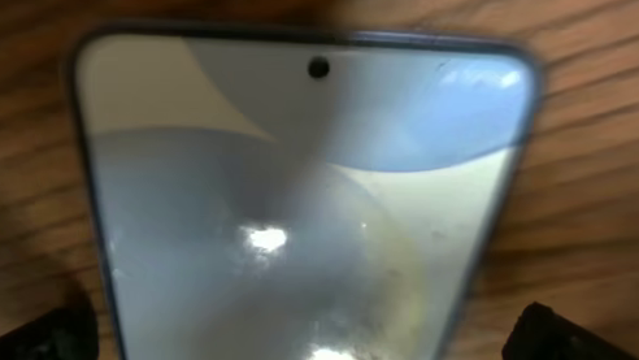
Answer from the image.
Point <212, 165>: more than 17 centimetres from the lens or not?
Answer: no
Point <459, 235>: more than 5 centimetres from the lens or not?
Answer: yes
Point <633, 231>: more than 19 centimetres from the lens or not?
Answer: no
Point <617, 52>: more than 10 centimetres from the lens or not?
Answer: no
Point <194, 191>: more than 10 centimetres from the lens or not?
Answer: no
